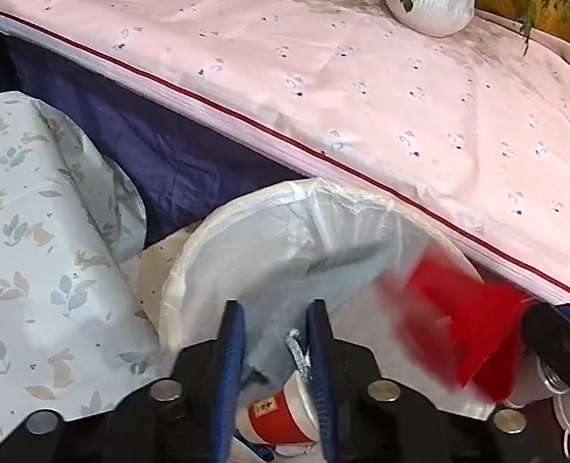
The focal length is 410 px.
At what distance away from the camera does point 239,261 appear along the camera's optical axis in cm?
35.6

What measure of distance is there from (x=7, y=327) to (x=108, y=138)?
0.551 metres

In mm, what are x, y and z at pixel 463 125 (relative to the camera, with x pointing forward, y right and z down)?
(439, 208, -120)

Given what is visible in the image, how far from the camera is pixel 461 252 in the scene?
1.083 ft

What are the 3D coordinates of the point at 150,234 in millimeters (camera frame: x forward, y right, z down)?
(723, -242, 7)

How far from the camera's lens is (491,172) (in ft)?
1.272

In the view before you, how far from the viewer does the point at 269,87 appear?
376mm

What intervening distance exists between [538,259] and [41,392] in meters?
0.403

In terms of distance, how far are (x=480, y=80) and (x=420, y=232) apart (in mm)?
339

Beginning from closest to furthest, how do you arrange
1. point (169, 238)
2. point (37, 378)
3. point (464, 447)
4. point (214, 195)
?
point (464, 447) → point (37, 378) → point (169, 238) → point (214, 195)

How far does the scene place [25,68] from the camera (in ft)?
2.107

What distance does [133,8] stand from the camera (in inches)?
17.58

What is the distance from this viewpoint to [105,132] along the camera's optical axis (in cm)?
69.0

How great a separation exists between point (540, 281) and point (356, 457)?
0.343m

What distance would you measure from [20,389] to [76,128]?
0.362 metres

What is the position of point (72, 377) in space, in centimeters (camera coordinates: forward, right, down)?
(21.6, -12.7, 9.0)

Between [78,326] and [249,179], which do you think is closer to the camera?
[78,326]

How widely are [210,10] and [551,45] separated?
2.367 ft

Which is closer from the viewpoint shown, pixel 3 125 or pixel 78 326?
pixel 78 326

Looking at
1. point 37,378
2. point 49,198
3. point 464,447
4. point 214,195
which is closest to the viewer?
point 464,447

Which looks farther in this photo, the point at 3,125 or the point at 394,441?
the point at 3,125

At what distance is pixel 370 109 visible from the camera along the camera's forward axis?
404 millimetres

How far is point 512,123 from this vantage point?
47.8 centimetres
